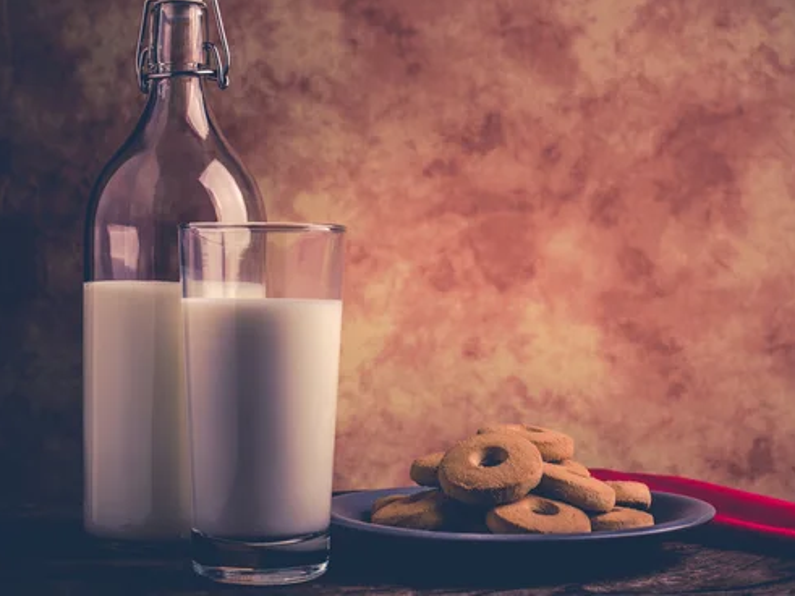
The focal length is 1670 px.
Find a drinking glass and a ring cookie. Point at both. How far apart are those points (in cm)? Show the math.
Drinking glass: pixel (263, 395), depth ~ 78.2 cm
Ring cookie: pixel (491, 468), depth ~ 82.7 cm
Difference in the image plane ~ 11.4 cm
Depth difference = 82.7 - 78.2 = 4.5 cm
Straight-line distance = sqrt(difference in the image plane**2 + depth difference**2) = sqrt(11.4**2 + 4.5**2) = 12.3 cm
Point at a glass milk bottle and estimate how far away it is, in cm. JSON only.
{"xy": [151, 269], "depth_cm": 87.1}
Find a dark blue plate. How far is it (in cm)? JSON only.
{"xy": [663, 515], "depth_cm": 88.8}
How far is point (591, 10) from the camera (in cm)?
115.4
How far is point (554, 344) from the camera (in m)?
1.149
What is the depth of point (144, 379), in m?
0.856
